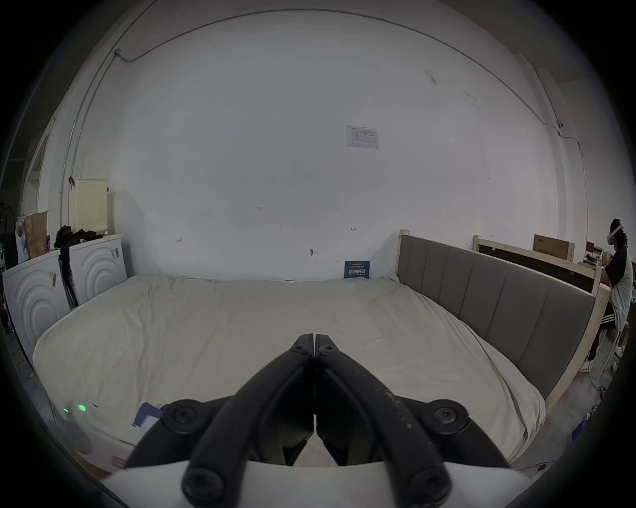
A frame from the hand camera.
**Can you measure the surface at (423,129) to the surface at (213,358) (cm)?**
The distance is about 181 centimeters.

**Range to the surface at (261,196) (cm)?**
About 111 centimeters from the camera.

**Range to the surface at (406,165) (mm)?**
1140 millimeters from the camera.

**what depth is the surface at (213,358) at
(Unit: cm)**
Maybe 45 centimeters.

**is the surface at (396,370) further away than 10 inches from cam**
yes

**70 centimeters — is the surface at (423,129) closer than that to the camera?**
no

